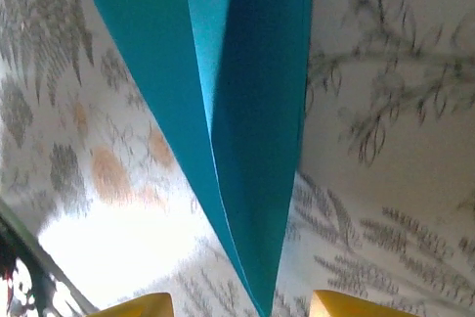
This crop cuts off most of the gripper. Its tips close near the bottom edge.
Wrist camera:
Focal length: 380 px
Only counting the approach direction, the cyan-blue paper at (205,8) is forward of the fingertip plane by 3.4 centimeters.
